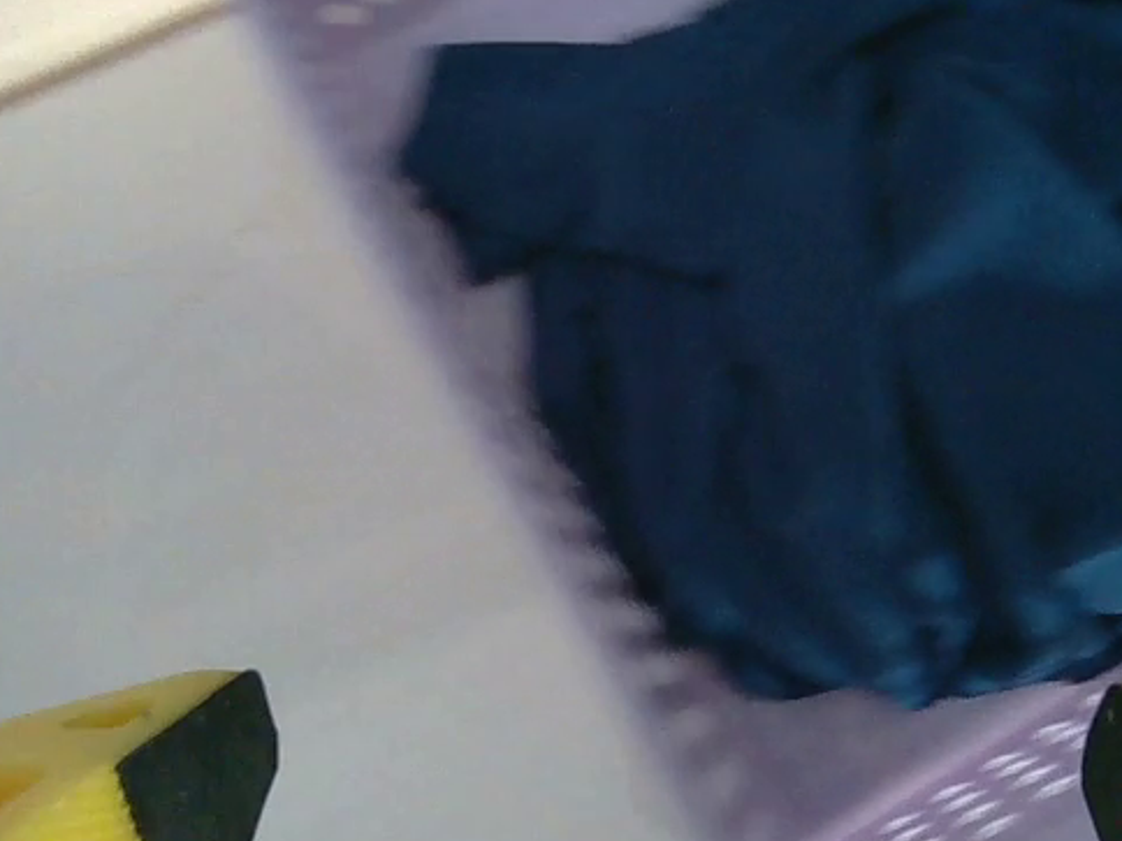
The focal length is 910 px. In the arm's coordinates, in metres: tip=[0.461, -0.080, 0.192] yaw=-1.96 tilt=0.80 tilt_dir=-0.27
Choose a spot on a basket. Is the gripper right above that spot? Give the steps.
Basket: at (972, 823)
Where the gripper would land: (746, 708)
Error right in the picture ≈ 0.051 m
Error up in the picture ≈ -0.024 m
Picture right, in the arm's axes = (cos(yaw), sin(yaw)) = (cos(-1.96), sin(-1.96)) = (-0.379, -0.925)
Picture up, in the arm's axes = (-sin(yaw), cos(yaw)) = (0.925, -0.379)
Move = error right · picture right + error up · picture up = 0.051 · (-0.379, -0.925) + (-0.024) · (0.925, -0.379) = (-0.042, -0.038) m
New position = tip + move = (0.461, -0.080) + (-0.042, -0.038) = (0.419, -0.118) m
Length of the move = √((-0.042)² + (-0.038)²) = 0.057 m
Lined up (within 0.02 m)? 0.057 ≥ 0.02, so no
